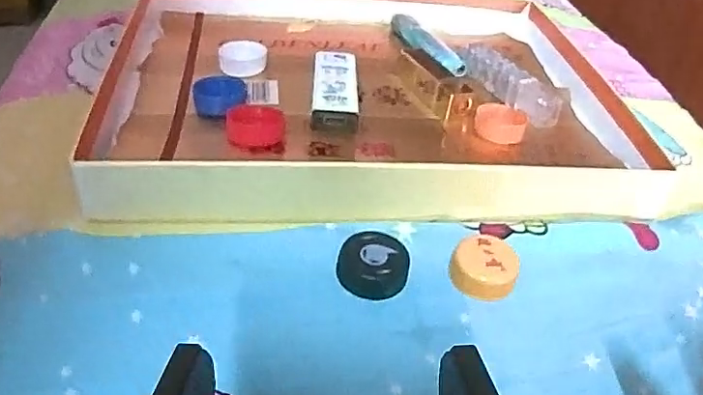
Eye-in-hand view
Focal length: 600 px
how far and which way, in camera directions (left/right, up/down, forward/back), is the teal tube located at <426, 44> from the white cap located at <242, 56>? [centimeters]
Right by 12.2 centimetres, up by 1.7 centimetres, forward by 3.5 centimetres
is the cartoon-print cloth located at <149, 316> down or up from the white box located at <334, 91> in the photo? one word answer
Down
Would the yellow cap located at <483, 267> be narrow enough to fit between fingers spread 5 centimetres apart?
Yep
